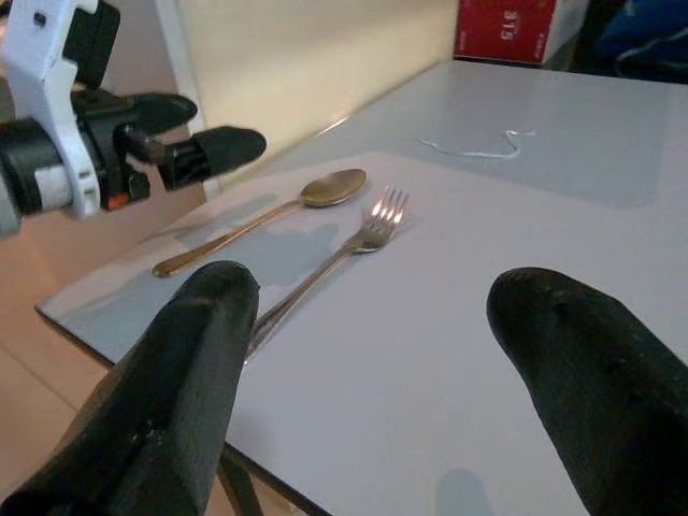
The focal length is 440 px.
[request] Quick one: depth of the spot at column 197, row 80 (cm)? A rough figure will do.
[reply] 35 cm
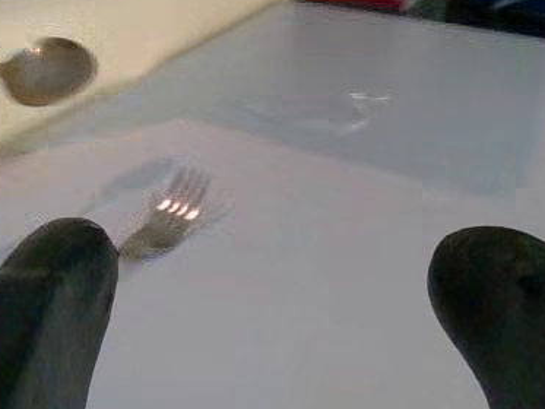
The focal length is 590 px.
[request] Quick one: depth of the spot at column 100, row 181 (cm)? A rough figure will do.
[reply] 36 cm
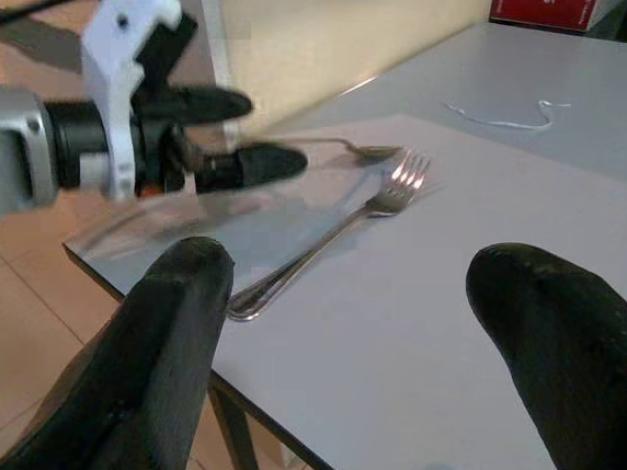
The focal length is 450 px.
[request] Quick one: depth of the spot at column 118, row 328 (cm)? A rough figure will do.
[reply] 7 cm
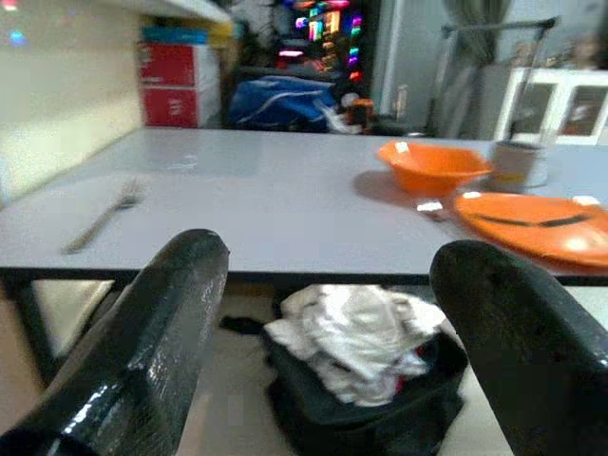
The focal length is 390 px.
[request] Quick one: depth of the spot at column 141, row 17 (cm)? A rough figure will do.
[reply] 96 cm
